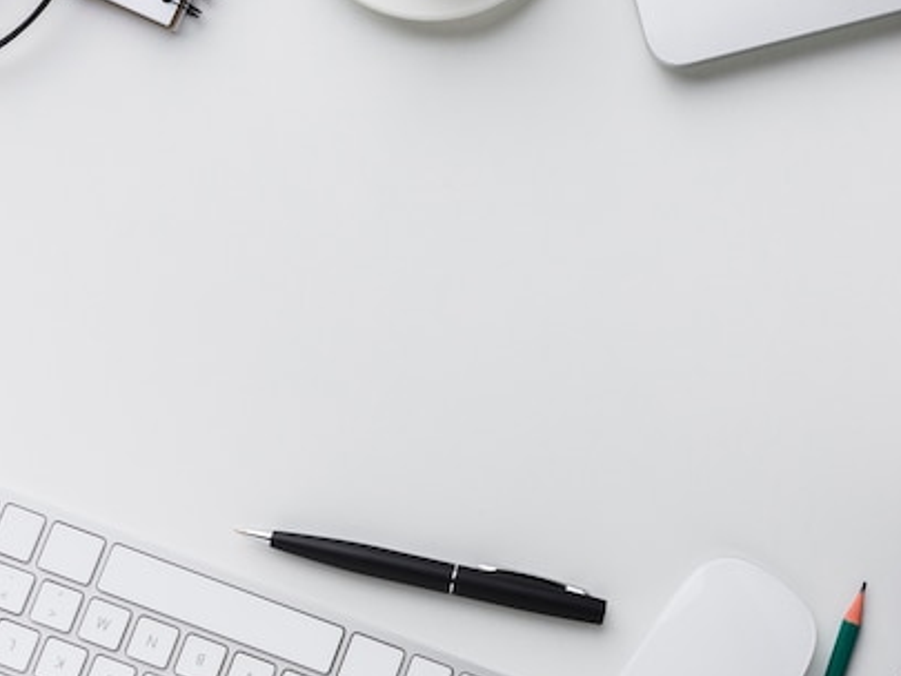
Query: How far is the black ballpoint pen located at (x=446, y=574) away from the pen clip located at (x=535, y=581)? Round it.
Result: about 3 centimetres
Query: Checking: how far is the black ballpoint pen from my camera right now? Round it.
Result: about 71 centimetres
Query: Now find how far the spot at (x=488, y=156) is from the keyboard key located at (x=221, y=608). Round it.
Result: about 19 centimetres
